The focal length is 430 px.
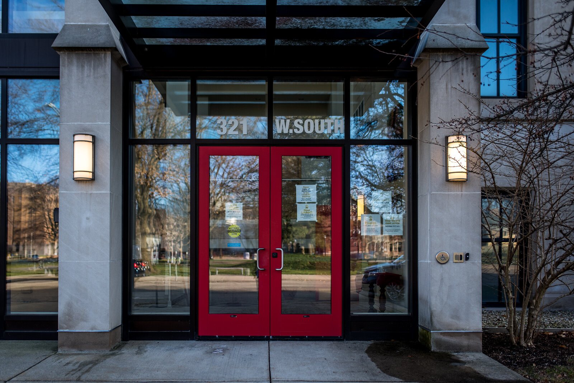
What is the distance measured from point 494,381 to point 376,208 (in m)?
2.74

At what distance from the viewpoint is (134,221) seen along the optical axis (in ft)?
21.1

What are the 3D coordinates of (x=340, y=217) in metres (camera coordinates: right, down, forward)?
(0.79, 0.39, 6.38)

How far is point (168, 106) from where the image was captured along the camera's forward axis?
6.53 meters

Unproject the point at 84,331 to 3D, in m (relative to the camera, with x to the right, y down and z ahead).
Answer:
(-2.71, 1.88, 5.73)

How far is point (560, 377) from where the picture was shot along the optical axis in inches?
189

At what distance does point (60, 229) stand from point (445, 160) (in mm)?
5397

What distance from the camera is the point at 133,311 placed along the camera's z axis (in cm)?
631

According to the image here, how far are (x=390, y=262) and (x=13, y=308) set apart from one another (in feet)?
18.6

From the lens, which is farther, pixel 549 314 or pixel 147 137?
pixel 549 314

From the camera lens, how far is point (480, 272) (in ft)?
19.5

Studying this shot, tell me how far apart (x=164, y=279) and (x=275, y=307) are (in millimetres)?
1698

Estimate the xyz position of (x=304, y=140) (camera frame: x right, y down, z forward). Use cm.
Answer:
(26, -77, 641)

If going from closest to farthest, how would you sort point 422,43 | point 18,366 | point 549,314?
point 18,366, point 422,43, point 549,314

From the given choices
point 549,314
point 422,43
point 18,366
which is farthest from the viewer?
point 549,314

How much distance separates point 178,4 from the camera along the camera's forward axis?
5273 mm

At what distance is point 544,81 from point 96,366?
357 inches

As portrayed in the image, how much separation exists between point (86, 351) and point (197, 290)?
162 centimetres

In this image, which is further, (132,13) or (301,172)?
(301,172)

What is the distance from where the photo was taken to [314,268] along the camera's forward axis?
6352 millimetres

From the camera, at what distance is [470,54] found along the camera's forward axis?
19.6 ft

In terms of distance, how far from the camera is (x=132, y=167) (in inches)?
254
